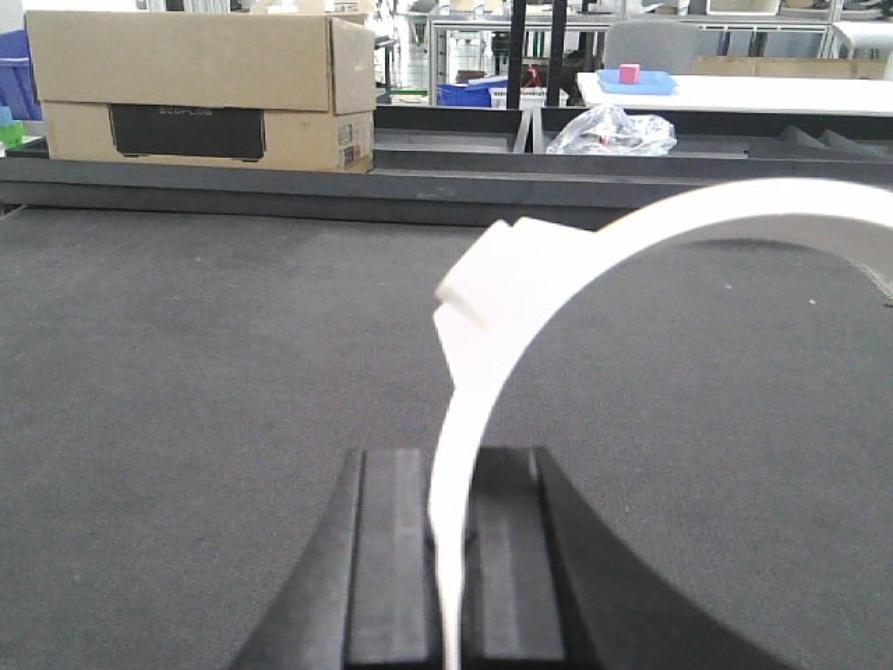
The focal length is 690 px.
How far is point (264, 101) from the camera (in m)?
1.034
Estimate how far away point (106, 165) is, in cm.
107.1
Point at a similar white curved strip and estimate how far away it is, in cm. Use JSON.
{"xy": [528, 265], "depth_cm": 12.6}
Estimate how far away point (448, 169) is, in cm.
131.2
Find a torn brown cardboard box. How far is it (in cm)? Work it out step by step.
Pixel: (162, 87)
Edges: (36, 87), (374, 94)
Span in pixels = sqrt((374 - 36)^2 + (94 - 87)^2) = 338 px
Physical span ≈ 51.2 cm
Distance = focal length * physical span / span in pixels = 690 * 51.2 / 338 = 104.5 cm
